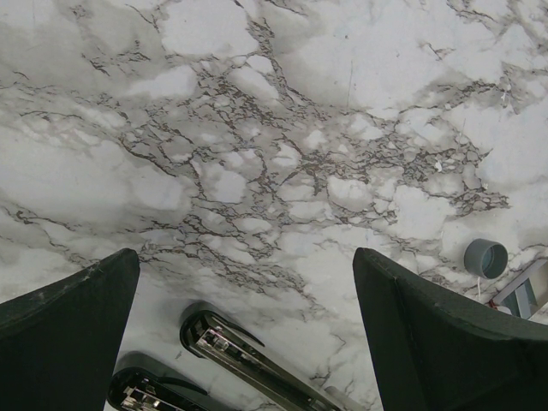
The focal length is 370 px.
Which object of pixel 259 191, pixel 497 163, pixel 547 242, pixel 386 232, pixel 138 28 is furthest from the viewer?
pixel 547 242

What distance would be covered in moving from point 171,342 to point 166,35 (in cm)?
19.2

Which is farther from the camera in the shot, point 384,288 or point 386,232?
point 386,232

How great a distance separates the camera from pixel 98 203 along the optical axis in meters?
0.22

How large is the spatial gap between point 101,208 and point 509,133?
329 mm

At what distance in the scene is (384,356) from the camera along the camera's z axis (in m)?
0.12

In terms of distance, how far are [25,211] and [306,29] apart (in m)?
0.20

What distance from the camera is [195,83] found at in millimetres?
226

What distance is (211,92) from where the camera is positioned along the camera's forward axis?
23.0cm

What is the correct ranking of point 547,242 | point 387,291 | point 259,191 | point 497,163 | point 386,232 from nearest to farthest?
point 387,291
point 259,191
point 386,232
point 497,163
point 547,242

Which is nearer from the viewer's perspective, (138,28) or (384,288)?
(384,288)

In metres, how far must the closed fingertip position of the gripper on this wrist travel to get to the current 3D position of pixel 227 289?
0.11

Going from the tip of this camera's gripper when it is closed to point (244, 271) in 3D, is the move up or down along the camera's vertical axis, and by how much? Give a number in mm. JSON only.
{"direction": "down", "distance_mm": 25}

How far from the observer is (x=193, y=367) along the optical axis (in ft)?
0.82

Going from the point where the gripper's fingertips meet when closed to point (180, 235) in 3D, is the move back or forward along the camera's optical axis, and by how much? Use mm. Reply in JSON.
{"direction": "forward", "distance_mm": 86}

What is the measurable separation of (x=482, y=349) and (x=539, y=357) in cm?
1.4

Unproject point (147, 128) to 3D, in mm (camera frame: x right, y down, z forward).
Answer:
(-76, -46, 220)

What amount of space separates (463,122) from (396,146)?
0.223 feet

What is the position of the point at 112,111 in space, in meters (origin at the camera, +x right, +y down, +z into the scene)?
(-0.094, -0.054, 0.212)

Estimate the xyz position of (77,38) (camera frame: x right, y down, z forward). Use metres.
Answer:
(-0.108, -0.092, 0.201)

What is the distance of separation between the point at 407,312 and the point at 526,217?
314mm

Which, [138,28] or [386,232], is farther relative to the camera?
[386,232]

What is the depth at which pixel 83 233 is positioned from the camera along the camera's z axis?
0.704 feet

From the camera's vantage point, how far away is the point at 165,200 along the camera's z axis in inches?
9.01

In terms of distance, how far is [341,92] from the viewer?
0.856 feet

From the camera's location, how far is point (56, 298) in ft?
0.29

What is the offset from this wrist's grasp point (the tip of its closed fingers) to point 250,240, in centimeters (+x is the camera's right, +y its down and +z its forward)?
(-0.5, 0.3, 10.3)
